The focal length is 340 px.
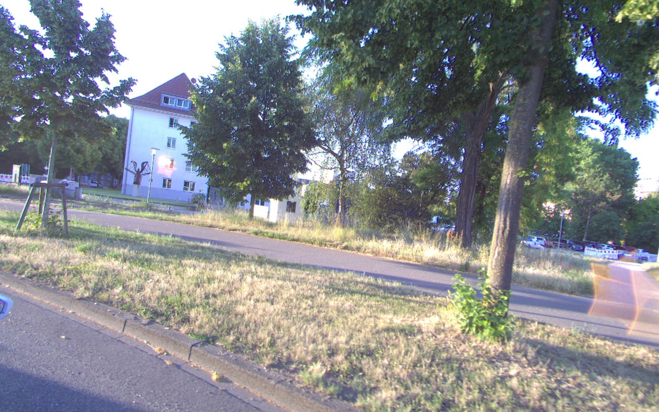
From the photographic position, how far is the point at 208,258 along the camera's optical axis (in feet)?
26.2

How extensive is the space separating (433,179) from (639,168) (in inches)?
3130

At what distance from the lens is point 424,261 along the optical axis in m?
10.9

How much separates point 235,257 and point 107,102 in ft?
15.0

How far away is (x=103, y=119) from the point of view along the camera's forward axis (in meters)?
8.02

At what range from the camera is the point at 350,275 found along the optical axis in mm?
7687

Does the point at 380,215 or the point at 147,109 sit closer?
the point at 380,215

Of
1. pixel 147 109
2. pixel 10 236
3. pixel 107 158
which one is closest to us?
pixel 10 236

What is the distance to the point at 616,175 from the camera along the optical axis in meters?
71.8

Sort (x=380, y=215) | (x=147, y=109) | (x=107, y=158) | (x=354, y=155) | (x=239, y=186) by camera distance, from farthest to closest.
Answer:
(x=107, y=158)
(x=147, y=109)
(x=380, y=215)
(x=354, y=155)
(x=239, y=186)

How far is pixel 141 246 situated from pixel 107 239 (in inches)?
41.5

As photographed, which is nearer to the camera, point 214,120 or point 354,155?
point 214,120

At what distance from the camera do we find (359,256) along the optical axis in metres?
11.1

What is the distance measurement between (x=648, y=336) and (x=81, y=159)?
216ft

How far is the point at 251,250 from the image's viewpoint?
33.1 feet

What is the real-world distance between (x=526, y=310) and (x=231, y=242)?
8.41m

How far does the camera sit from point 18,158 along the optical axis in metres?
74.5

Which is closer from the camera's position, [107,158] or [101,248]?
[101,248]

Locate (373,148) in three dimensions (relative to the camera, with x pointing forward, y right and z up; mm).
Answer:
(21034, 2629, 3974)

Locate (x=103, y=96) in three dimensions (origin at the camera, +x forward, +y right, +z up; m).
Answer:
(8.27, -5.56, 2.79)

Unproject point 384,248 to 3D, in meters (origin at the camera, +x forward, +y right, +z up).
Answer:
(11.93, 1.90, -1.11)

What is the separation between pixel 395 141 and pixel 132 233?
8130 millimetres

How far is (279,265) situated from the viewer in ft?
26.8
